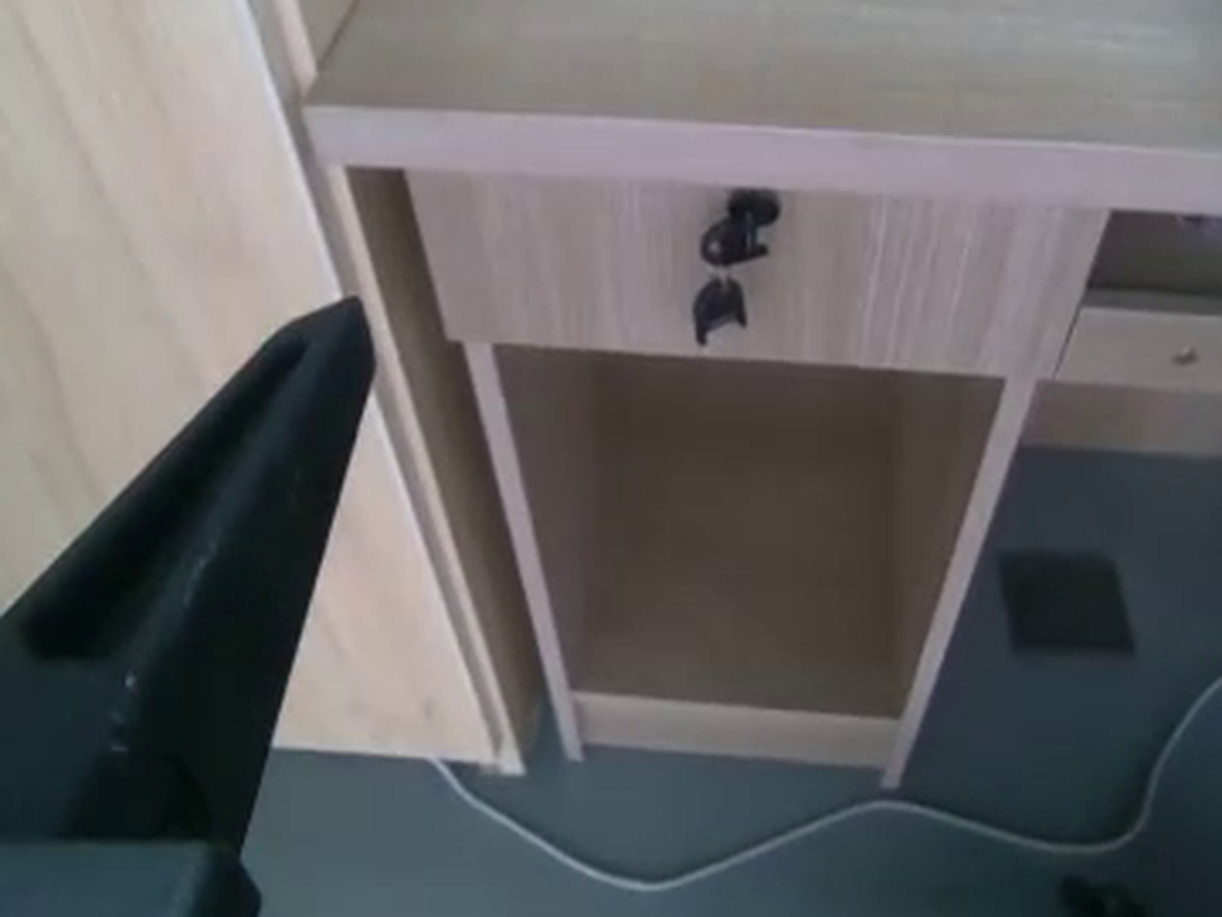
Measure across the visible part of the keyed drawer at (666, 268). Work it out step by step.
Actual size ≈ 26.8 cm
Opposite edges: (427, 254), (1078, 294)
Size in the image = sqrt((1078 - 427)^2 + (294 - 254)^2) = 652 px
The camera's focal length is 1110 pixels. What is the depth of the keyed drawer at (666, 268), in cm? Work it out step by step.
Distance from the camera = focal length * actual size / size in the image = 1110 * 26.8 / 652 = 45.6 cm
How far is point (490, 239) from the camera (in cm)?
44.8
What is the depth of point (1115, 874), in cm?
83.6
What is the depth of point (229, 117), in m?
0.401
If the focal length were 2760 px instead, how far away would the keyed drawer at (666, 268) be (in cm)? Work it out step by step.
Distance from the camera = focal length * actual size / size in the image = 2760 * 26.8 / 652 = 113.4 cm
